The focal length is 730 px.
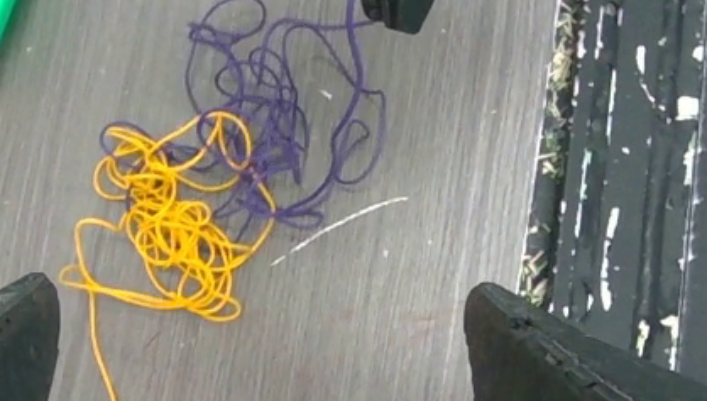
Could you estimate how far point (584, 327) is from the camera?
37.2cm

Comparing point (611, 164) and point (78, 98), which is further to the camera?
point (78, 98)

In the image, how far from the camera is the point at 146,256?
0.394 metres

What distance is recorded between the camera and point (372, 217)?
0.393m

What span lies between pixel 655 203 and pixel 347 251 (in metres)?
0.154

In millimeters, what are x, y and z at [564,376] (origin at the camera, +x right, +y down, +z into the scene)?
(28, 24, 102)

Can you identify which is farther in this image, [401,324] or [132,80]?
[132,80]

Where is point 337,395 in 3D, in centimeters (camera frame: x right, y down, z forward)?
(-0.9, 10.0, 37.7)

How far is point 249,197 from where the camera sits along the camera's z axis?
40.0 centimetres

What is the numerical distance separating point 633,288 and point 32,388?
1.026ft

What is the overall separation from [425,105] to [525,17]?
0.071 m

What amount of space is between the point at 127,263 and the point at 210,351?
69 mm

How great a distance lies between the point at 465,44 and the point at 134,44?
191mm

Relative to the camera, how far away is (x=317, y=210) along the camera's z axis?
396 millimetres

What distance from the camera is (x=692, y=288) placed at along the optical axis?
369 millimetres

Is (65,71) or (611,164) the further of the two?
(65,71)

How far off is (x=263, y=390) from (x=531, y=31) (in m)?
0.238

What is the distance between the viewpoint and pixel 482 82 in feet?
1.312

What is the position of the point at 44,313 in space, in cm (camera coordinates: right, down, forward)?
(-5.9, 2.2, 13.3)

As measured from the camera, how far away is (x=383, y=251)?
0.389 meters

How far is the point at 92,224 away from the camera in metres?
0.406
